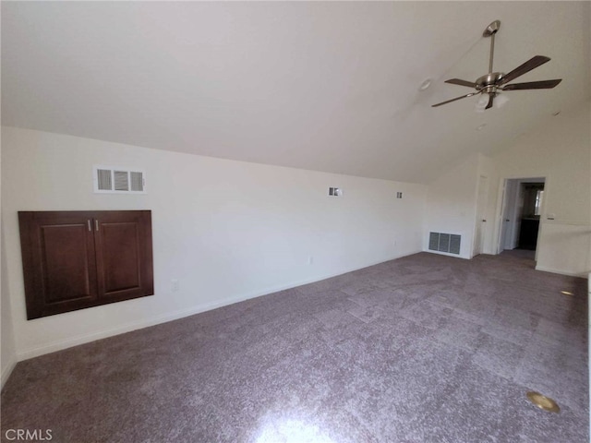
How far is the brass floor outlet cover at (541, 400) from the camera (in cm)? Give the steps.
Edge pixels: (526, 393), (560, 410)
Physical size ≈ 26.6 cm
Apparent size = sqrt((560 - 526)^2 + (410 - 393)^2) = 38 px
Focal length ≈ 230 px
Depth = focal length * physical size / apparent size = 230 * 26.6 / 38 = 161.0 cm
